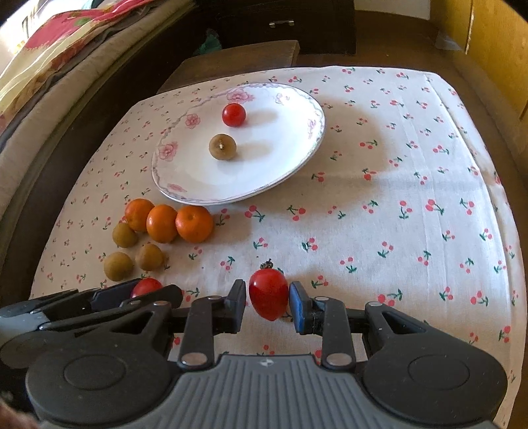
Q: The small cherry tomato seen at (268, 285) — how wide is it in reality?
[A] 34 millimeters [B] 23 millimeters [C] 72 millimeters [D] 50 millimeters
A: B
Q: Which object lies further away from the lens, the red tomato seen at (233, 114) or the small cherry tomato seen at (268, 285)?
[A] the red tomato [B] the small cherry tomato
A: A
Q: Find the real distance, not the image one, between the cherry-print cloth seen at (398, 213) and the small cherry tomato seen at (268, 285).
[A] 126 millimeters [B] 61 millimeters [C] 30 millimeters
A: A
